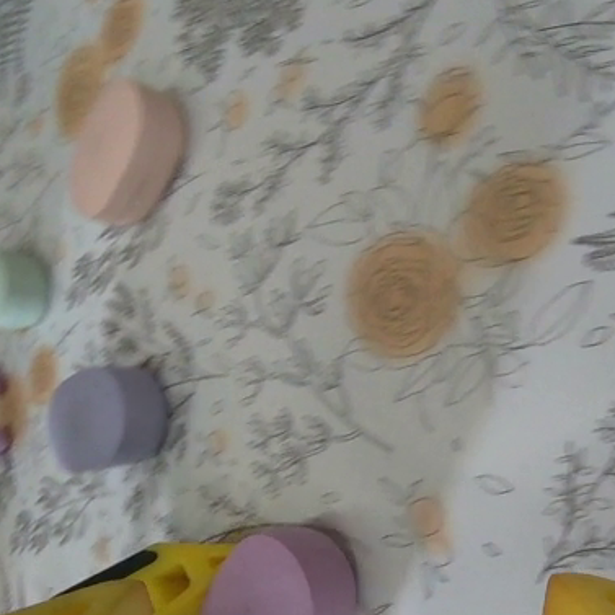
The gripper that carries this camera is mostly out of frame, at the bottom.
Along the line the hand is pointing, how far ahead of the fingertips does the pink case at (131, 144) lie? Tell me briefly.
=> 0.182 meters more.
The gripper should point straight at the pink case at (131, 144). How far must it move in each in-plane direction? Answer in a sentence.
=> 0.078 meters left and 0.046 meters up should do it.
